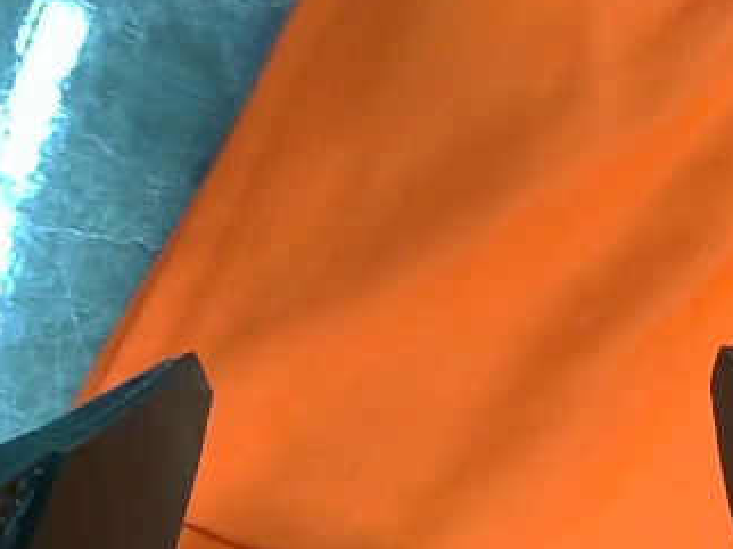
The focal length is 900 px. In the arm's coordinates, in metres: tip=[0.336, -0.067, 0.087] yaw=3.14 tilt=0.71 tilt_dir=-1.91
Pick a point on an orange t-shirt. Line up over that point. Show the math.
Orange t-shirt: pixel (613, 108)
Spot straight below the gripper: (377, 278)
Offset right in the picture: about 0.060 m
Offset up in the picture: about 0.040 m
Picture right, in the arm's axes = (cos(yaw), sin(yaw)) = (cos(3.14), sin(3.14)) = (-1.000, 0.002)
Picture up, in the arm's axes = (-sin(yaw), cos(yaw)) = (-0.002, -1.000)
Move = offset right * picture right + offset up * picture up = 0.060 * (-1.000, 0.002) + 0.040 * (-0.002, -1.000) = (-0.060, -0.040) m
Target = tip + move = (0.336, -0.067) + (-0.060, -0.040) = (0.276, -0.107) m
Length of the move = sqrt((-0.060)^2 + (-0.040)^2) = 0.072 m
Lined up before the move (within 0.02 m)? 0.072 >= 0.02, so no
